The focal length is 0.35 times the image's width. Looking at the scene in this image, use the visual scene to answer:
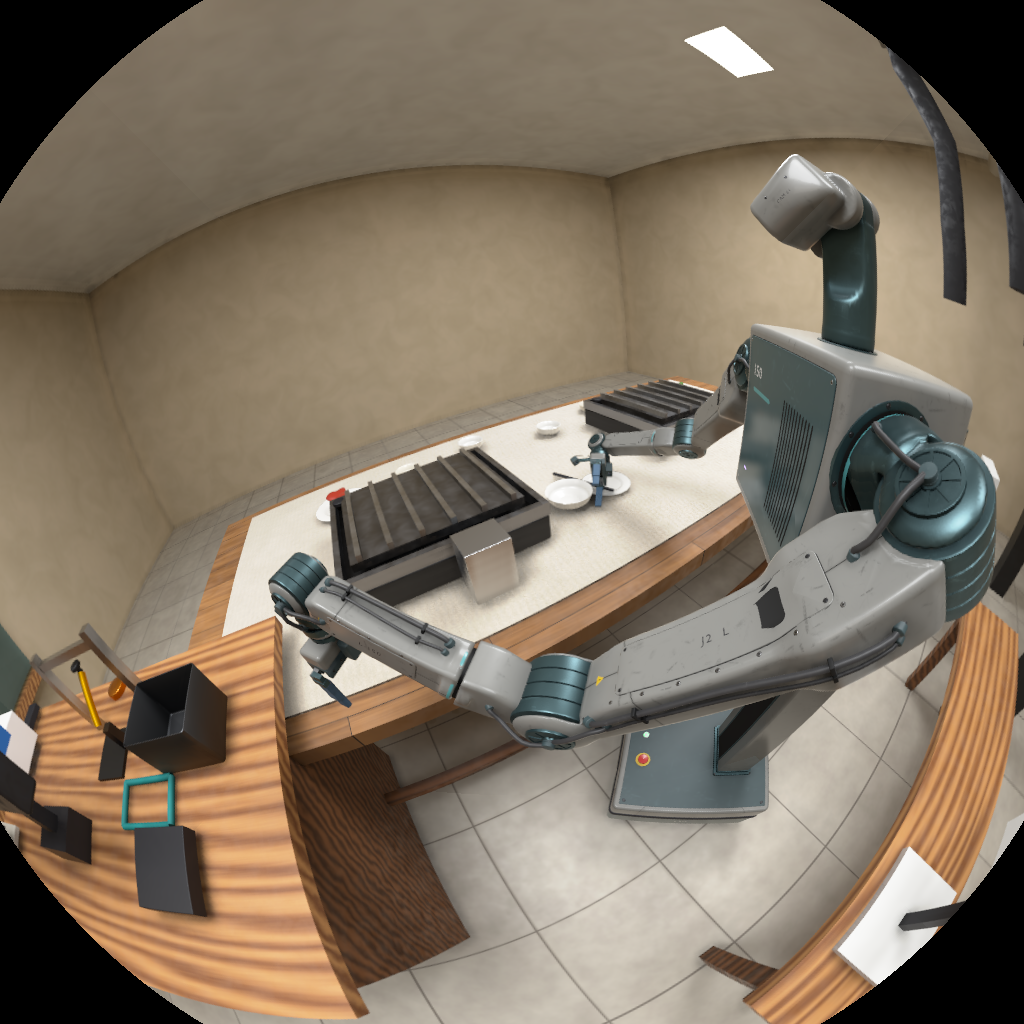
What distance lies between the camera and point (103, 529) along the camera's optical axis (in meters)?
1.986

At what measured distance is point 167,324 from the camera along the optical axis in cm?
245.8

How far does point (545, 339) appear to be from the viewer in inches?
196.23

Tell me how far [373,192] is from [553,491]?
4587mm

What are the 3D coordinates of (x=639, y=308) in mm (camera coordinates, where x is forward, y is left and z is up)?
(5026, -2097, 3347)

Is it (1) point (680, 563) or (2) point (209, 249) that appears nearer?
(1) point (680, 563)

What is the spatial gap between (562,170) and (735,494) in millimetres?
5731

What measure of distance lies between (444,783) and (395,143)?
503.6 cm

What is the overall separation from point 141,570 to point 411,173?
5.787 m

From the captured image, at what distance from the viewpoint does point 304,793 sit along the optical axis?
509 mm

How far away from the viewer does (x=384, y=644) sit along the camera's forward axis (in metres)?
0.365

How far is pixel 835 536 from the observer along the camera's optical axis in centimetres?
18.9

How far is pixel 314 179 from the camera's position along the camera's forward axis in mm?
2423

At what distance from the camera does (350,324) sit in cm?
369.3

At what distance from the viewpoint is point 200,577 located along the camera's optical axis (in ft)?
8.086

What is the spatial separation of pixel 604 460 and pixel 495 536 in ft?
1.537

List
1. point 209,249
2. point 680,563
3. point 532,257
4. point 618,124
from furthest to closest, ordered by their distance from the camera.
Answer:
point 532,257 → point 209,249 → point 618,124 → point 680,563

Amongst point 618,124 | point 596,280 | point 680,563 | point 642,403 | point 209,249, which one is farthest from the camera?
point 596,280

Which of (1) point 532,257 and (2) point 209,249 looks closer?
(2) point 209,249

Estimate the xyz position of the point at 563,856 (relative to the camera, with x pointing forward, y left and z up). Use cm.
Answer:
(82.4, -17.6, -117.9)

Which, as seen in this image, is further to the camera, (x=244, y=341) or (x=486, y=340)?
(x=486, y=340)

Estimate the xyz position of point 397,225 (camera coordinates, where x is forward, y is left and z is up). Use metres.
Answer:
(3.316, 1.417, 3.545)

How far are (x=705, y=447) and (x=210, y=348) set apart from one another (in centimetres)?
494.1
